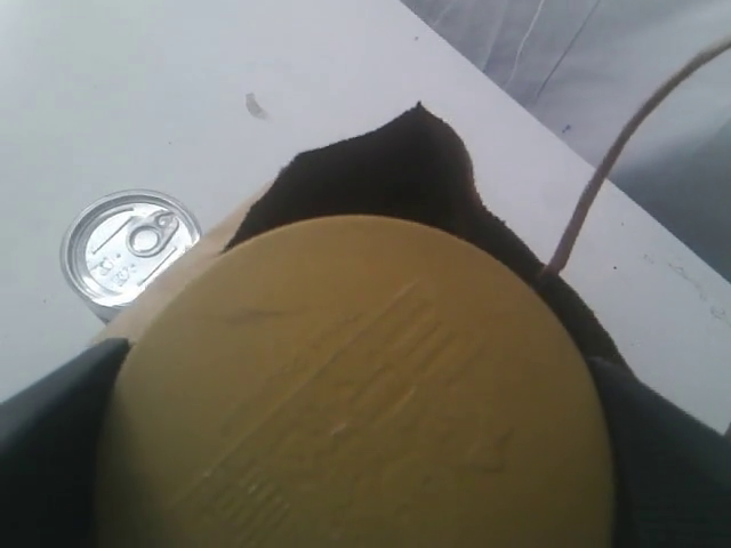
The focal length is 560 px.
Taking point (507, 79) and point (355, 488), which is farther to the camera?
point (507, 79)

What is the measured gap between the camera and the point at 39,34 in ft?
1.80

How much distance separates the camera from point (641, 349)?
447mm

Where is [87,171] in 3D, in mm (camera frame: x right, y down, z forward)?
(-235, -66, 481)

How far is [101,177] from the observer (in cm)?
47.9

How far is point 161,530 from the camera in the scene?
0.08 meters

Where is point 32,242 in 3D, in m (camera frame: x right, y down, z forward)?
(-0.261, -0.005, 0.448)

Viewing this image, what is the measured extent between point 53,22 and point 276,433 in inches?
24.11

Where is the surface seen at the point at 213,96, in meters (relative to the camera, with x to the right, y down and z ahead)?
(-0.142, -0.143, 0.529)

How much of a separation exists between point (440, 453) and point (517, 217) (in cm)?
44.1

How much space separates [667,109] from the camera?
55.9cm

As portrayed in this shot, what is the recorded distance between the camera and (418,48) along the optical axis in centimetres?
58.1

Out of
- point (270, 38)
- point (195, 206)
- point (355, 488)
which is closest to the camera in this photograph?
point (355, 488)

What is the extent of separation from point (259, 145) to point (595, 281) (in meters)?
0.31

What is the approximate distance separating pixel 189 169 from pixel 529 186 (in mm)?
303

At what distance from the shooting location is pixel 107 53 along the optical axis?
54.3 cm

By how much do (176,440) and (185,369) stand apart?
10 millimetres

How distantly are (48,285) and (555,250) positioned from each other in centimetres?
40.8

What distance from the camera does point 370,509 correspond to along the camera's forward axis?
75mm

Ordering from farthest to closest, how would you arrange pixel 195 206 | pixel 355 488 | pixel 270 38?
1. pixel 270 38
2. pixel 195 206
3. pixel 355 488

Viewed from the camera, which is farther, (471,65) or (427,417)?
(471,65)

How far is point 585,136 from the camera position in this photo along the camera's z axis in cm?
62.7

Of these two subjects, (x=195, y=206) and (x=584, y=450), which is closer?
(x=584, y=450)
